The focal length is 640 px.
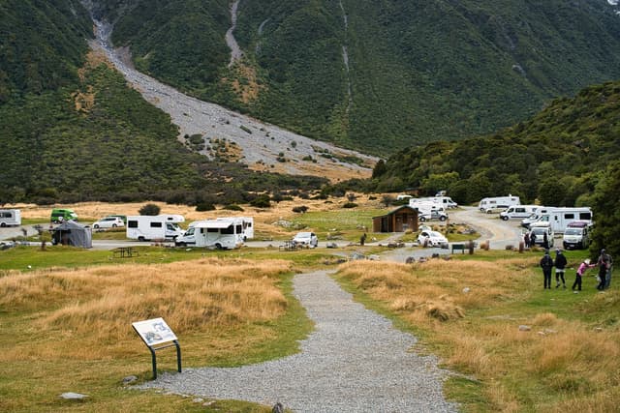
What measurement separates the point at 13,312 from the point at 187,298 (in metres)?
5.36

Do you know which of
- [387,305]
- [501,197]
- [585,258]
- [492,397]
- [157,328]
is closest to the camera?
[492,397]

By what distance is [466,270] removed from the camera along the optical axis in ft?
89.8

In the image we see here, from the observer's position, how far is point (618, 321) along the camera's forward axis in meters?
15.2

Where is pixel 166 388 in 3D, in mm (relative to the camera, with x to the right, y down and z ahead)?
(-2327, 2947, 10336)

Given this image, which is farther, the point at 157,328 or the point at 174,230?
the point at 174,230

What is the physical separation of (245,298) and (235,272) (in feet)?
23.2

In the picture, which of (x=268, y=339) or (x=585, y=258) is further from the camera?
(x=585, y=258)

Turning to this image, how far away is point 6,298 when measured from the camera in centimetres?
2000

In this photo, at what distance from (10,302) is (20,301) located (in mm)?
318

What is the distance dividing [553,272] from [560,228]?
21.1 metres

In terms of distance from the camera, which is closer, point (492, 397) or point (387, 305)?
point (492, 397)

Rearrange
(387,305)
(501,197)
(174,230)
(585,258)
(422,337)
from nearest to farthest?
(422,337) → (387,305) → (585,258) → (174,230) → (501,197)

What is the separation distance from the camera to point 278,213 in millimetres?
69875

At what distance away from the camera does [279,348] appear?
535 inches

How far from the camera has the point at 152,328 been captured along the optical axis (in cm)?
1156

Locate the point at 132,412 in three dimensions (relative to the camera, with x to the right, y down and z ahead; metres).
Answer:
(-2.45, 2.85, 8.82)

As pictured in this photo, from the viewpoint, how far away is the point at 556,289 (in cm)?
2266

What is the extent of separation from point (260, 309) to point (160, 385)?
308 inches

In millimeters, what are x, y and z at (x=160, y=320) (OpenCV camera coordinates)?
(-2802, 2140, 11961)

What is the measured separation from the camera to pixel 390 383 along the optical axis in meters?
10.4

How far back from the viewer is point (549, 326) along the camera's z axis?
613 inches

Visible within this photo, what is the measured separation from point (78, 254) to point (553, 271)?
2571 cm
